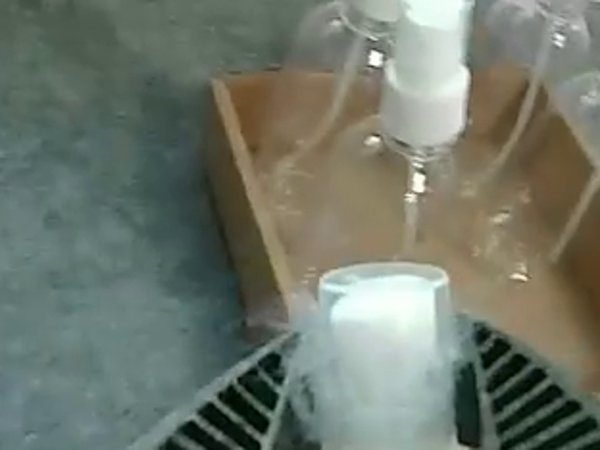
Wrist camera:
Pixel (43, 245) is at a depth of 33.4 centimeters.
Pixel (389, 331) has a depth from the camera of 11.7 centimeters.
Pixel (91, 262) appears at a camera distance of 33.4 centimeters.
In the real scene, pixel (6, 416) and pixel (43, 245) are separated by 6.9 centimeters, point to point.
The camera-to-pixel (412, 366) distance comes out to 11.8 centimeters.
